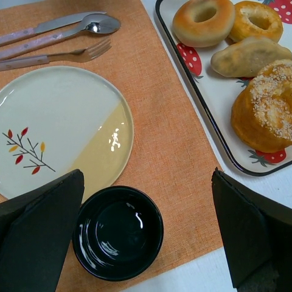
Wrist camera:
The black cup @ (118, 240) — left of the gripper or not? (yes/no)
Yes

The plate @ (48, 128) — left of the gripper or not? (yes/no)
Yes

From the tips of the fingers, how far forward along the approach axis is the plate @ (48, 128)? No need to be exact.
15 cm

